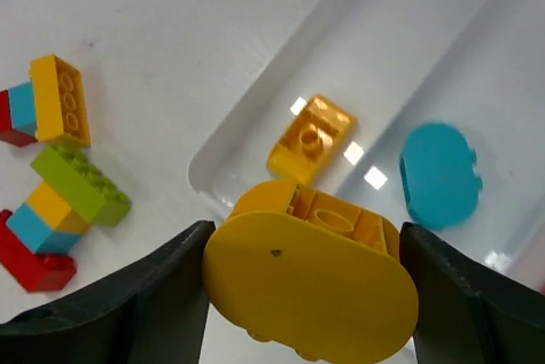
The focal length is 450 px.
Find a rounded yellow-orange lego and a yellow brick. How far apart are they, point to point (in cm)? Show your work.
Rounded yellow-orange lego: pixel (311, 291), depth ≈ 12.2 cm
Yellow brick: pixel (311, 138), depth ≈ 29.2 cm
Gap across the image ≈ 5.2 cm
Depth gap = 29.2 - 12.2 = 17.0 cm
Total distance = √(gap across the image² + depth gap²) = √(5.2² + 17.0²) = 17.8 cm
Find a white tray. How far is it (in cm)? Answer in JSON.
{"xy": [244, 114], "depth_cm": 29.6}
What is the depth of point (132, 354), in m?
0.081
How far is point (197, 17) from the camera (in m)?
0.346
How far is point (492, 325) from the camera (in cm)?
7.2
